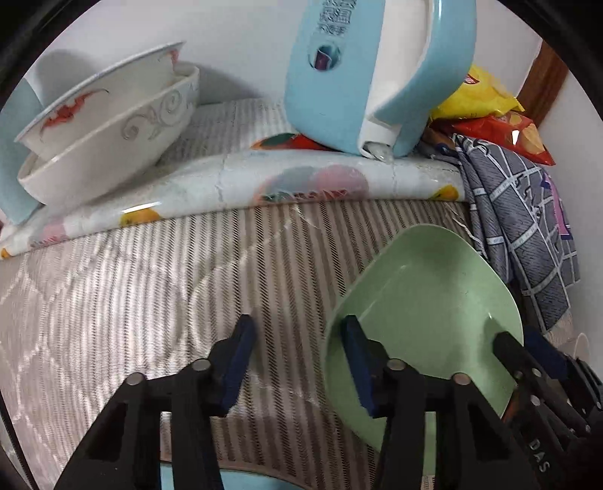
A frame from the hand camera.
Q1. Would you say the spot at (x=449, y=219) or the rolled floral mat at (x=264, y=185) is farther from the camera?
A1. the spot at (x=449, y=219)

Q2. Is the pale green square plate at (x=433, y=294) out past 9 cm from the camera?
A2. yes

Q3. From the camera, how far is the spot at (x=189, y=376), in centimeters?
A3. 6.8 cm

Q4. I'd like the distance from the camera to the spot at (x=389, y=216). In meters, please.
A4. 0.173 m

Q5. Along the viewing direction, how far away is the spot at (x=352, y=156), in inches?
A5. 6.4 in

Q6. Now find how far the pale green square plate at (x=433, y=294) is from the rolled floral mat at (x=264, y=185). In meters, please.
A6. 0.140 m

